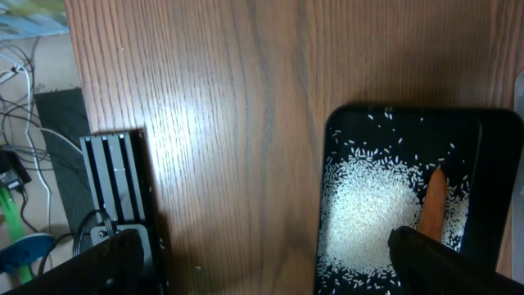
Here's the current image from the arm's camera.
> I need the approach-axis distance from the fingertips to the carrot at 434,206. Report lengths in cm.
roughly 16 cm
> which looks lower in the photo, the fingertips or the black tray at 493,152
the fingertips
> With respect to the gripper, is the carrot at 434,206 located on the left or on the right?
right
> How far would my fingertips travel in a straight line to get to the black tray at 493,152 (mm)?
roughly 302 mm
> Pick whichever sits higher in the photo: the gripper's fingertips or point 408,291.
the gripper's fingertips
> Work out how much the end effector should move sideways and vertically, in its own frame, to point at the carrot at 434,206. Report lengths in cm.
right by 19 cm / down by 11 cm
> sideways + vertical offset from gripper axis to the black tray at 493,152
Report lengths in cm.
right by 24 cm / down by 5 cm
